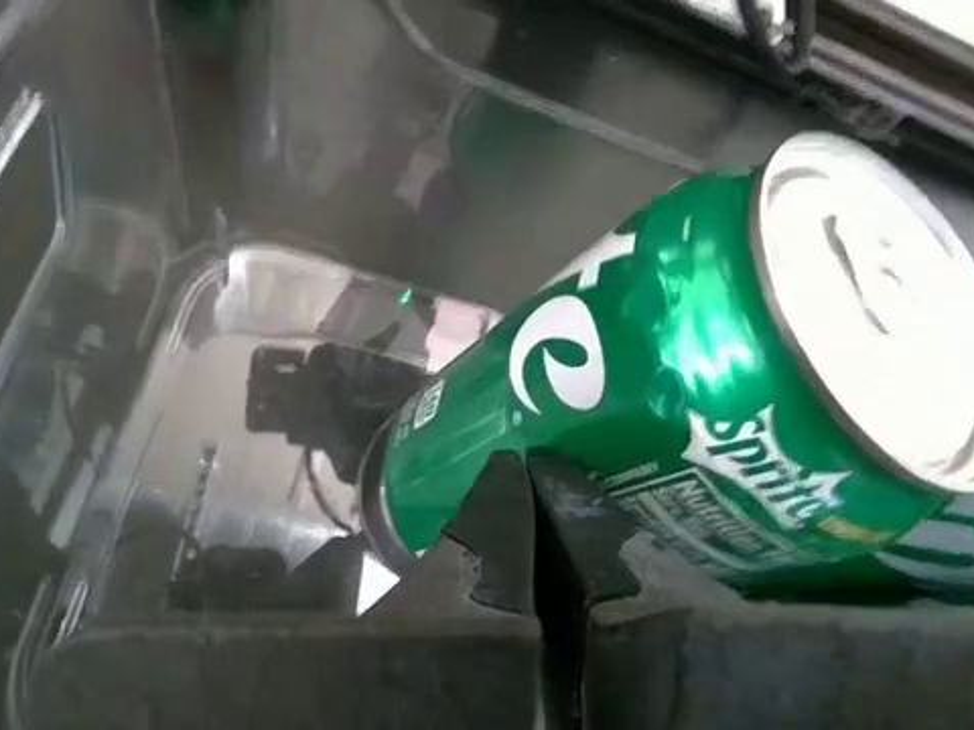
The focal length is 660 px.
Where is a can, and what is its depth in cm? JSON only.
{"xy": [757, 363], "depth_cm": 8.1}
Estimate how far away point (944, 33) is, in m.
0.32
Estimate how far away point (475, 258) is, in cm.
22.4
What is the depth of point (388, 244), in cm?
21.6
